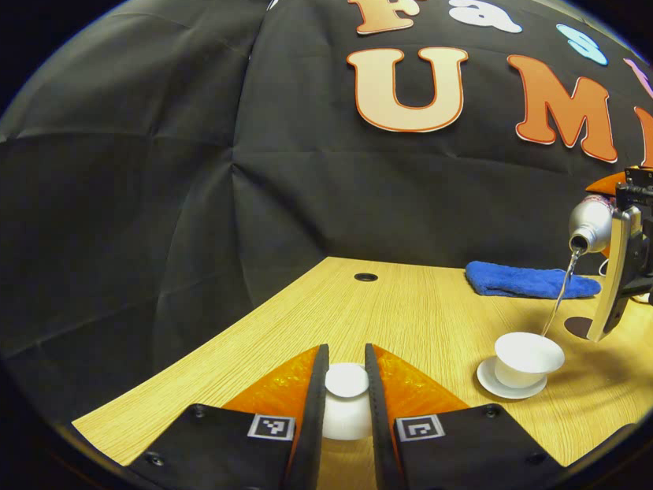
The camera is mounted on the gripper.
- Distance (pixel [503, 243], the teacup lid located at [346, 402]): 64.3 cm
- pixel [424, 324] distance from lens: 36.2 cm
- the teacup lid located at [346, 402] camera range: 9.2 cm
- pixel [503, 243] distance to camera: 54.0 cm
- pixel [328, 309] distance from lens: 41.5 cm
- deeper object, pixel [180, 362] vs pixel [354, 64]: Pixel [354, 64]
